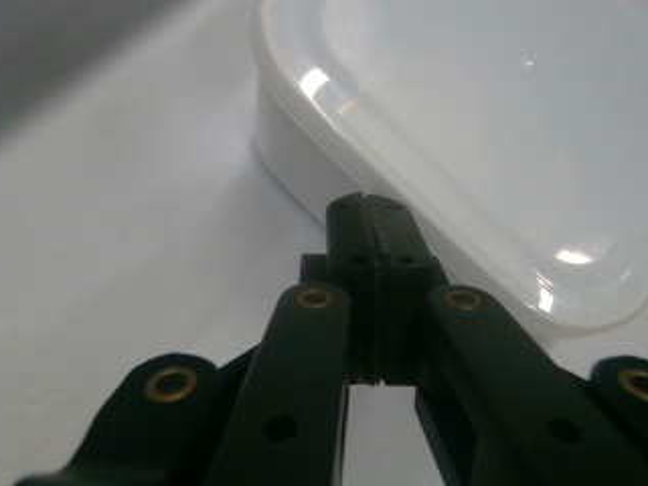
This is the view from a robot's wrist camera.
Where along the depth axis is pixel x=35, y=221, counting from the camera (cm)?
14.0 cm
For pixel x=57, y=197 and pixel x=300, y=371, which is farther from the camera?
pixel x=57, y=197
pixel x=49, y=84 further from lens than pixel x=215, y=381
yes
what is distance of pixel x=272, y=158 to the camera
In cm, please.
15.9 cm
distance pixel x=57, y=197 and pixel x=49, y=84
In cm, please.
4.1 cm
